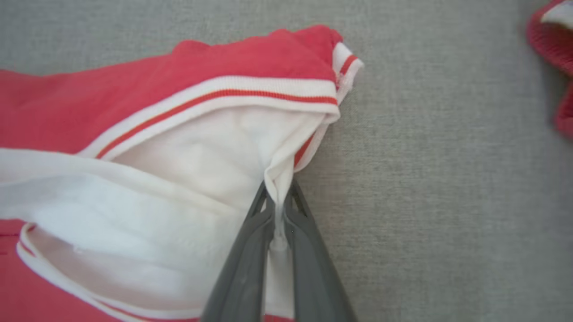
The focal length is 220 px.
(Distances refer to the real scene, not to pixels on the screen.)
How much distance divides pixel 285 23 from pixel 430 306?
0.170 meters

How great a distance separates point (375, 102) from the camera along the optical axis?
117 millimetres

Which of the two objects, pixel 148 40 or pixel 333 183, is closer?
pixel 333 183

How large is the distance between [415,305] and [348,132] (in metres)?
0.090

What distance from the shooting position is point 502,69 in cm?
11.9

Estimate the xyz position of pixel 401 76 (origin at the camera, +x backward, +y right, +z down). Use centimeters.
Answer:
(-11.9, 6.2, -5.6)

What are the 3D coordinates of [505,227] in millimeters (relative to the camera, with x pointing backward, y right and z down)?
(-104, 107, 25)

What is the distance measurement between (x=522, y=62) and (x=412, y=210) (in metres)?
0.112

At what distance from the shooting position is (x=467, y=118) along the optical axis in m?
0.113

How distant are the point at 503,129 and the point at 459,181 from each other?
0.129 feet

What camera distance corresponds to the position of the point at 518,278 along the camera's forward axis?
0.331ft

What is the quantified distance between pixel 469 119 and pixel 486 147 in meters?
0.017

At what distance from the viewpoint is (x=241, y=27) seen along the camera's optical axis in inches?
5.12

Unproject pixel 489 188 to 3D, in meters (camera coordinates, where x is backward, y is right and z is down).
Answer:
(-0.107, 0.101, 0.006)

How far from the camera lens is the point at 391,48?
123mm

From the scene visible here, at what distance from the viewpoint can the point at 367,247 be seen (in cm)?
10.6

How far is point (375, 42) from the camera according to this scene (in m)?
0.124

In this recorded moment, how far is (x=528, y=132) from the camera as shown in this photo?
0.111 meters

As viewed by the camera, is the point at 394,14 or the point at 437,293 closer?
the point at 437,293

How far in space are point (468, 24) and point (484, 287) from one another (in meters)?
0.147
